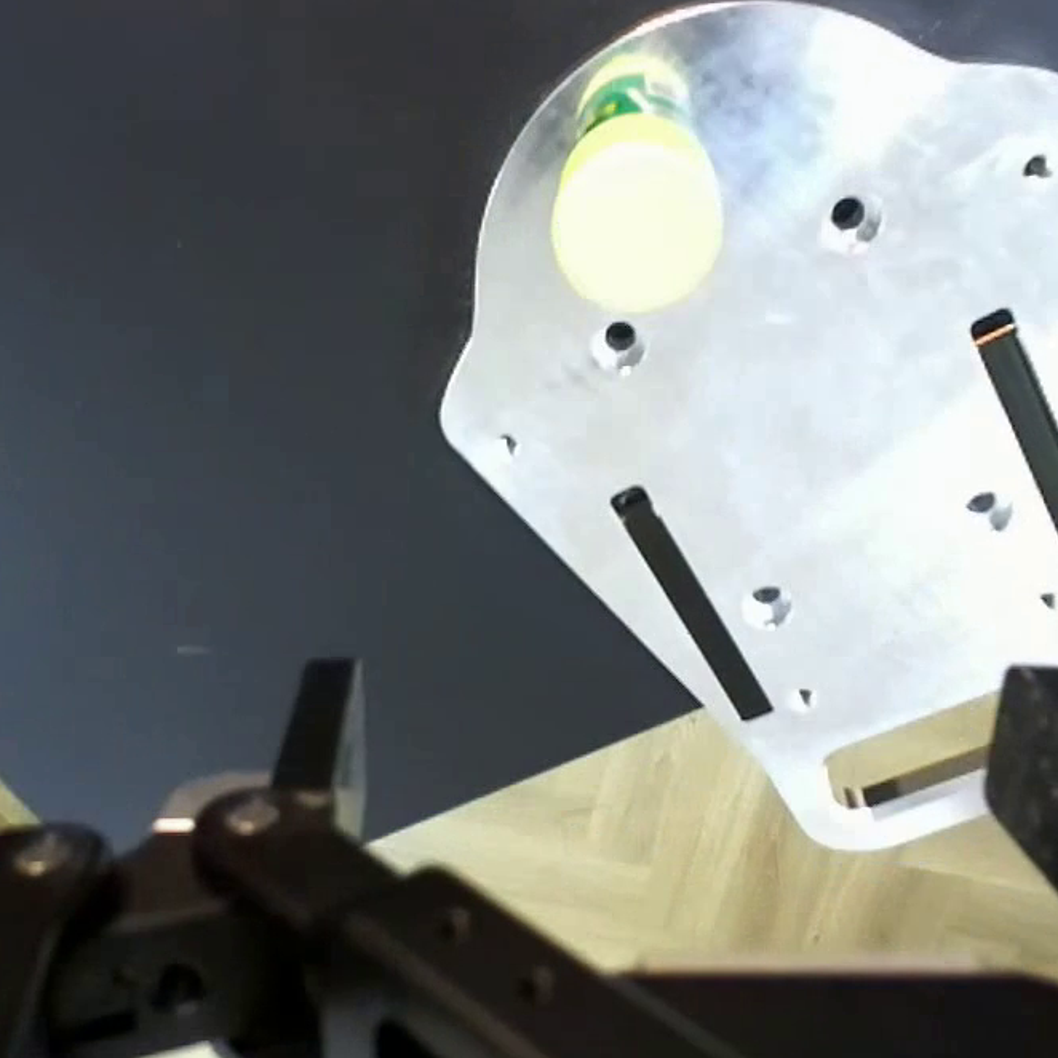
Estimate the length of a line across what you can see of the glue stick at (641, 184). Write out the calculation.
True size ≈ 2.8 cm
Opposite edges: (556, 184), (718, 184)
Size in the image = 718 - 556 = 162 px
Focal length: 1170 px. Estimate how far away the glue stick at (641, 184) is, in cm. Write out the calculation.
Distance from the camera = focal length * true size / size in the image = 1170 * 2.8 / 162 = 20.2 cm
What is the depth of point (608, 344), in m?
0.343
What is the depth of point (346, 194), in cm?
34.7
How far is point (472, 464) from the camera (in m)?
0.367
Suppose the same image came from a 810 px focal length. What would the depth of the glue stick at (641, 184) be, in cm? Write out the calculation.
Distance from the camera = focal length * true size / size in the image = 810 * 2.8 / 162 = 14.0 cm
